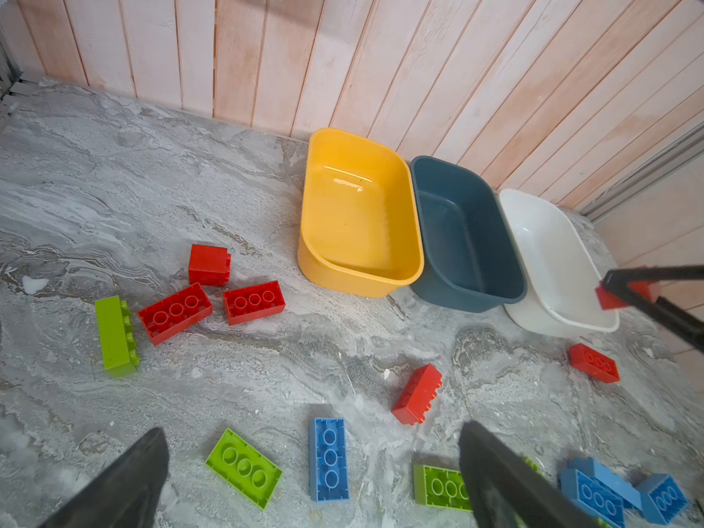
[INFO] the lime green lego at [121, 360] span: 69 millimetres
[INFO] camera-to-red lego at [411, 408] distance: 316 millimetres
